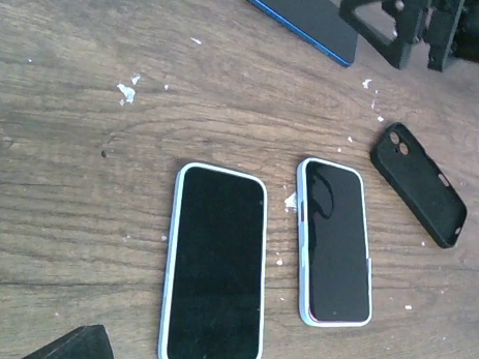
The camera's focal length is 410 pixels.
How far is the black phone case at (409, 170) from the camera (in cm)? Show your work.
Real span ≈ 15.5 cm
Opposite edges: (381, 135), (460, 233)
Apparent span = √((460 − 381)² + (233 − 135)²) = 126 px
Depth = focal length × real span ÷ apparent span = 410 × 15.5 ÷ 126 = 50.4 cm
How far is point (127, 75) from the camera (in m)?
0.32
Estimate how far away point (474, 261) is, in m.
0.51
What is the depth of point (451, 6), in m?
0.30
